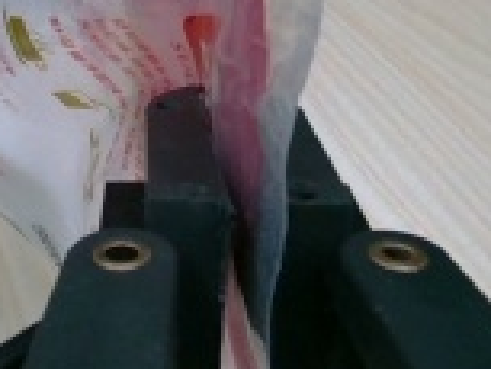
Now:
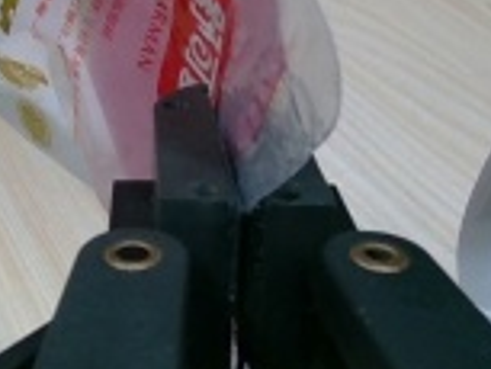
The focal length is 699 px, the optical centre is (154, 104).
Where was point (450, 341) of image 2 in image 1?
on the gripper
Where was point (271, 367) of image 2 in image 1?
on the gripper
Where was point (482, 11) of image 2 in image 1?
out of view
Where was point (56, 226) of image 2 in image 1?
hidden
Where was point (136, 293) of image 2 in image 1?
on the gripper
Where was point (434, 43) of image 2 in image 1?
out of view
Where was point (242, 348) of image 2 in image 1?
on the gripper
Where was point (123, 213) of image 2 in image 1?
on the gripper
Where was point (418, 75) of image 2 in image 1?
out of view
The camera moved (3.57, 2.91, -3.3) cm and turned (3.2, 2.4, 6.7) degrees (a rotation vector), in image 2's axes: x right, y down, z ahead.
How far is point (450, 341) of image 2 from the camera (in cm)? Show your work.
In image 1: it moves with the camera, so can't triangulate
Estimated depth ≈ 6.0 cm
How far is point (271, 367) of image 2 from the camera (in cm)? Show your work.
In image 1: it moves with the camera, so can't triangulate
Estimated depth ≈ 8.2 cm
